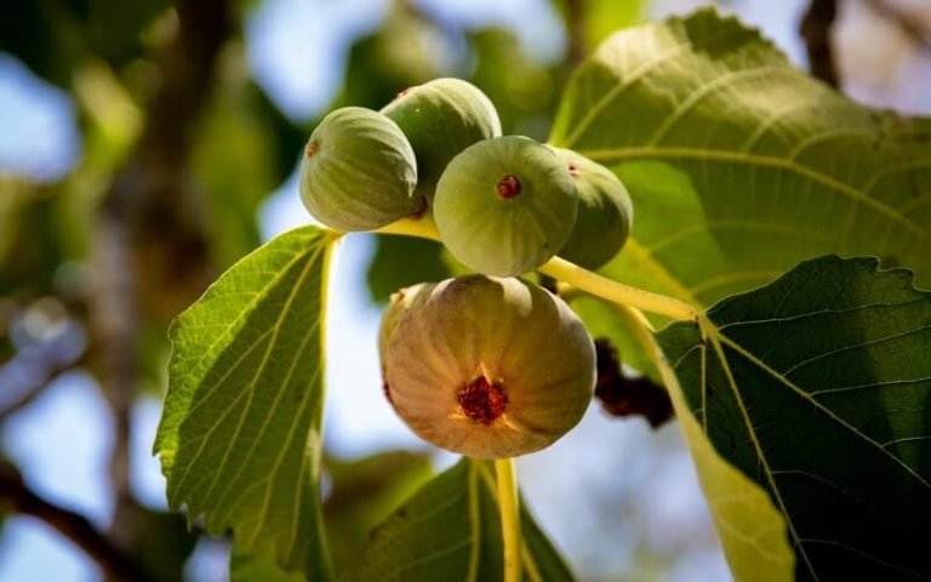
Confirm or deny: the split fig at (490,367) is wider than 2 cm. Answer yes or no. yes
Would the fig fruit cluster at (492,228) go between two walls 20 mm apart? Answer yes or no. no
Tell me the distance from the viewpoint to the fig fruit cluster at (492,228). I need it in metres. It's 0.375 m away.
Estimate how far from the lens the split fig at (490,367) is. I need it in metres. Approximately 0.384 m.
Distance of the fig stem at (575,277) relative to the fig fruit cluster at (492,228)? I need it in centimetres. That's roughly 4.0 cm.
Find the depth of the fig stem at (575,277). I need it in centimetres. I'd say 41.0 cm.
